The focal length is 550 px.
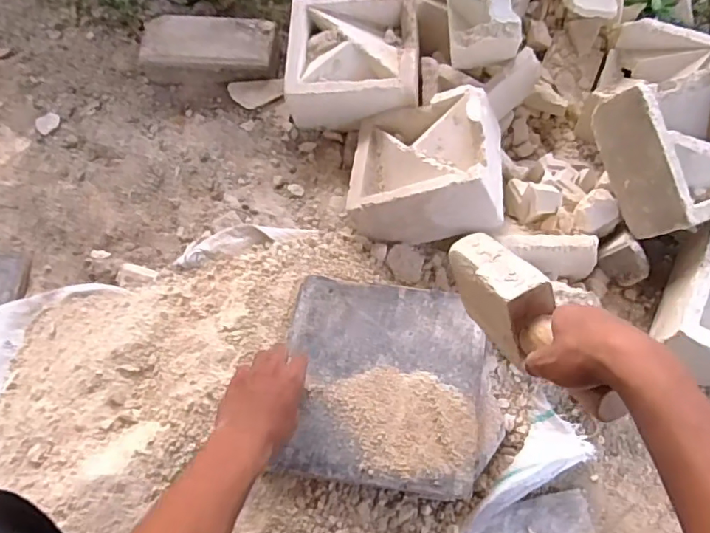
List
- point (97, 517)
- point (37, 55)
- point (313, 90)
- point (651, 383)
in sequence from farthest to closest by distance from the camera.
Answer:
point (37, 55) > point (313, 90) > point (97, 517) > point (651, 383)

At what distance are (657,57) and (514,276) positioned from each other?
65.7 cm

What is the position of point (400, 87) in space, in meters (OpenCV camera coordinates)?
(0.070, -0.263, 0.815)

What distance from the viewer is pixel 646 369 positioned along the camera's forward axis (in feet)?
1.126

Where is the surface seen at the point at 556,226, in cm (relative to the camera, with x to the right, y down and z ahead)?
(29.6, -5.8, 77.5)

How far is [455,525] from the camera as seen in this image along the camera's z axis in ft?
2.037

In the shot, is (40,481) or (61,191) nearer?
(40,481)

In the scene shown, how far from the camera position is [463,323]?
0.687m

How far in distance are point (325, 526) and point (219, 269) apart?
364 millimetres

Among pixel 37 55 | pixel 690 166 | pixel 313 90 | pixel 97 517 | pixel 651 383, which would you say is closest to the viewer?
pixel 651 383

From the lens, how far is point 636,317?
76.8 centimetres

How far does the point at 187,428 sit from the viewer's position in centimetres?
63.8

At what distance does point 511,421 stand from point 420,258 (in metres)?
0.256

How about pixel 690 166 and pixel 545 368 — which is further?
pixel 690 166

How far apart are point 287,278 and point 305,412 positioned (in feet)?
0.611

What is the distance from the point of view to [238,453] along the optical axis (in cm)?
47.3

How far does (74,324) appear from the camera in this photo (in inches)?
30.16

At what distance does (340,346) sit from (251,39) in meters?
0.570

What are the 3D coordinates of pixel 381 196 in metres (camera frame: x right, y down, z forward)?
(0.039, -0.095, 0.758)

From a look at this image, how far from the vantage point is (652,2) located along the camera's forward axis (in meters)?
0.972

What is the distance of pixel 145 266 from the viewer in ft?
2.656

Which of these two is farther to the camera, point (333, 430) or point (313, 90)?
point (313, 90)

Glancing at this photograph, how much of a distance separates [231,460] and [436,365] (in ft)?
0.942
